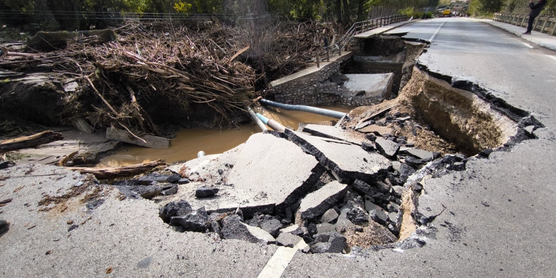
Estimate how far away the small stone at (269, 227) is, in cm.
250.4
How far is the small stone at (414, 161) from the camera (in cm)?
361.7
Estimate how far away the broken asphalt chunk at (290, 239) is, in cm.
219.3
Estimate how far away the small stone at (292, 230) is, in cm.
240.6
